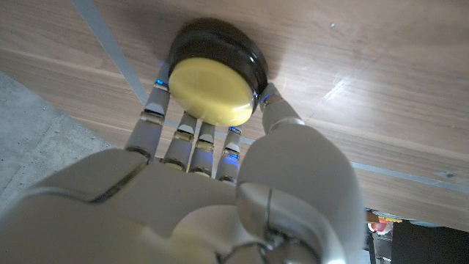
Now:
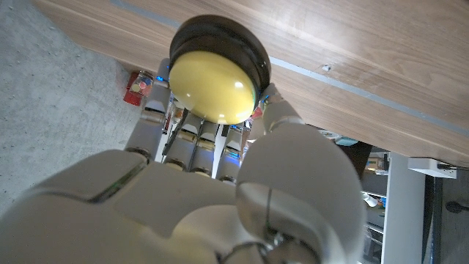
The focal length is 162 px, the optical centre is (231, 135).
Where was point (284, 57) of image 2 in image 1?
[373, 162]
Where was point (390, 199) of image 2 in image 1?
out of view
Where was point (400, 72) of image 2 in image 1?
out of view
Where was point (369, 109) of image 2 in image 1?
out of view
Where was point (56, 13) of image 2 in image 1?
[99, 128]
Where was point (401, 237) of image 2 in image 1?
out of view
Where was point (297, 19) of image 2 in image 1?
[417, 133]
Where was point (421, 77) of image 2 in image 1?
out of view
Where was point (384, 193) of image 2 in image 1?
out of view
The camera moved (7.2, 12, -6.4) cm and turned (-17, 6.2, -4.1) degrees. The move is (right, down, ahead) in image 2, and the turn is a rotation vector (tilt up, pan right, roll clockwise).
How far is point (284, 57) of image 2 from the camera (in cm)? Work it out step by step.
Same point in image 1: (373, 162)
Lens distortion: small, but non-square pixels can throw off triangulation
Estimated depth ≈ 32.2 cm
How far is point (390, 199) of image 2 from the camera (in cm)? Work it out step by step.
Same point in image 1: out of view, so can't triangulate
Estimated depth ≈ 139.2 cm
